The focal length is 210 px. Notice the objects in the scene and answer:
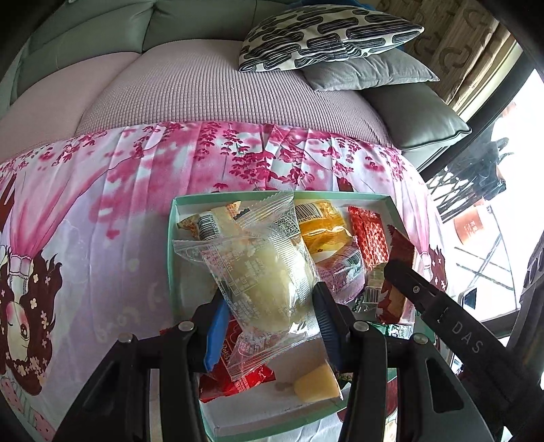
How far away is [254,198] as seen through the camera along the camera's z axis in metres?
0.208

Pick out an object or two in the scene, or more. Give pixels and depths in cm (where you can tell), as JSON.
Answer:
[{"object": "yellow-orange packet", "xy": [322, 231], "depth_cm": 19.0}, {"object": "pink blossom-print cloth", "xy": [101, 211], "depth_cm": 17.8}, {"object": "clear-wrapped pale pastry", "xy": [269, 272]}, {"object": "shallow mint-rimmed box", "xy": [171, 238]}, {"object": "sofa", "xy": [204, 81], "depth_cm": 30.5}]

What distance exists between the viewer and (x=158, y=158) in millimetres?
224

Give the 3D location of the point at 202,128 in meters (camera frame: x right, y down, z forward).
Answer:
(-0.099, -0.153, 0.263)

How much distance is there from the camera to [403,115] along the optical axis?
0.398m

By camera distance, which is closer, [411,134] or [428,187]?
[411,134]

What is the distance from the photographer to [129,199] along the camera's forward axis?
0.193 m

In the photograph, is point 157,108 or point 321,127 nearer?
point 157,108

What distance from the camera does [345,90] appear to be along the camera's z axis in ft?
1.413

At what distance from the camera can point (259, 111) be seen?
0.317 m

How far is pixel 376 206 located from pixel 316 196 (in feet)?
0.372

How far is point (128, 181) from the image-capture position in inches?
7.89

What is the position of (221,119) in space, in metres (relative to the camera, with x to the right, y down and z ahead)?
(-0.081, -0.186, 0.296)

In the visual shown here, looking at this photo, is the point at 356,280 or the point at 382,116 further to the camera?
the point at 382,116

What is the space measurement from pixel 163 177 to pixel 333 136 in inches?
11.65

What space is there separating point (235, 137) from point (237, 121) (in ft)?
0.172

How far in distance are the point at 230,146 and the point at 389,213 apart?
24.8 cm

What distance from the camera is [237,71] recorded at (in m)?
0.336
